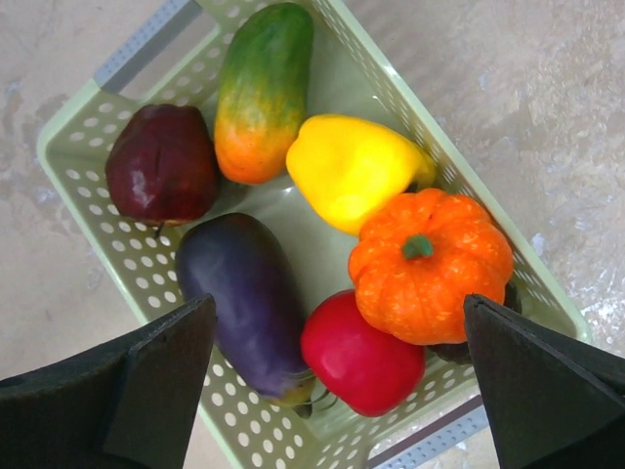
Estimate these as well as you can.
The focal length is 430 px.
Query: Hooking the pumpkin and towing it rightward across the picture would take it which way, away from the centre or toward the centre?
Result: away from the centre
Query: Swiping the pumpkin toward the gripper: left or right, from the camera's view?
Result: left
